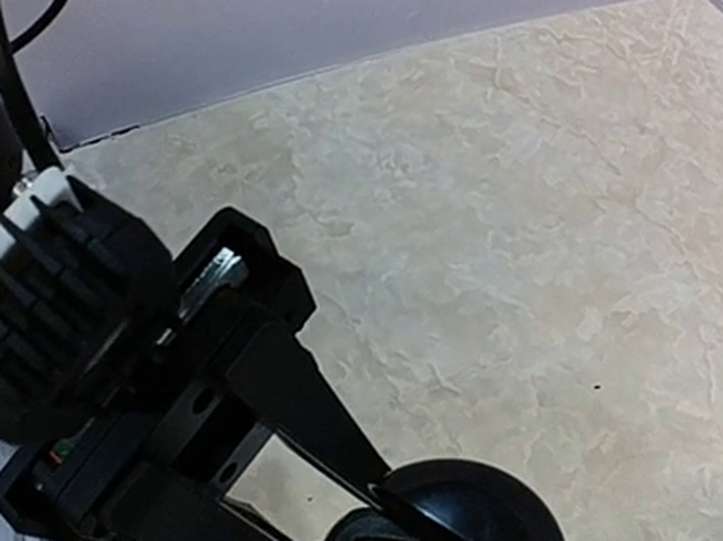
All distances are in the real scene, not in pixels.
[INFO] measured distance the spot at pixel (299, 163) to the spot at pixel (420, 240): 4.8 in.
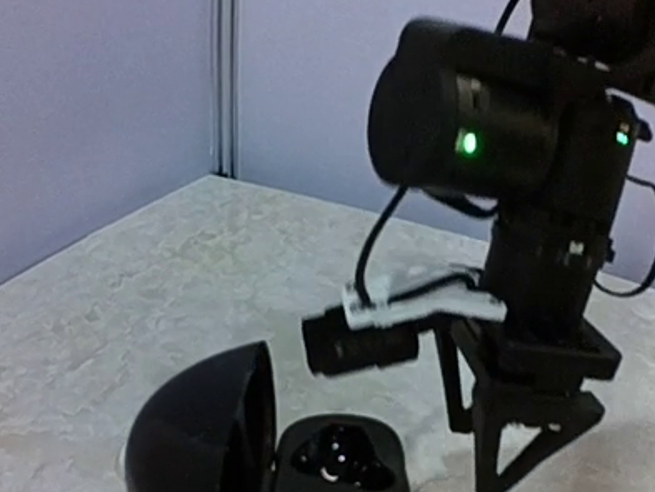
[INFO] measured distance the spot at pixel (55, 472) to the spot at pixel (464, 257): 20.1 in.
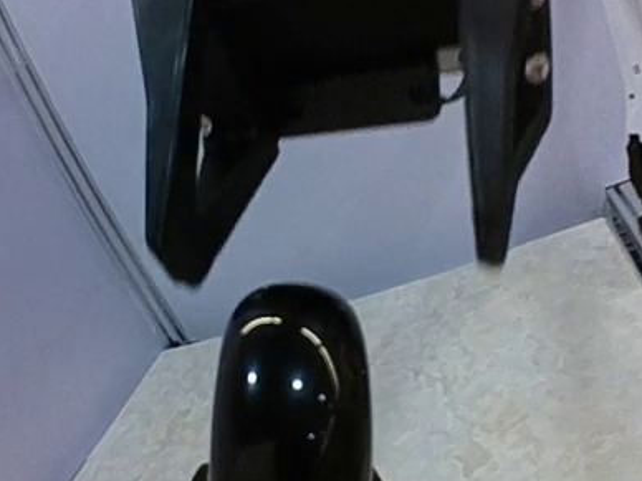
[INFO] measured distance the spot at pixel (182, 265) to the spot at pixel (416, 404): 18.5 in.
